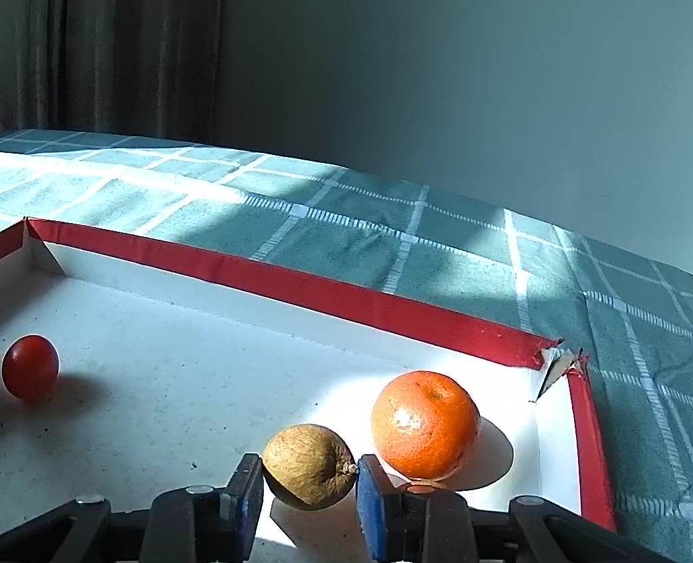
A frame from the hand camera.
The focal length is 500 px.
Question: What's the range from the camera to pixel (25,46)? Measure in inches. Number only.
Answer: 27.5

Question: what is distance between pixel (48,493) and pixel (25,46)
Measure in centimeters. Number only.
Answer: 89.0

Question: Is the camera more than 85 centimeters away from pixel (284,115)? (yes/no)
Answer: yes

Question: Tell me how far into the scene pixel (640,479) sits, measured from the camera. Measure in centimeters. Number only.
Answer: 20.1

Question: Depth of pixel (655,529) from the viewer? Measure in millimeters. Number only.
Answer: 175

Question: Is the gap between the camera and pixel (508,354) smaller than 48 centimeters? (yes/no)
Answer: yes

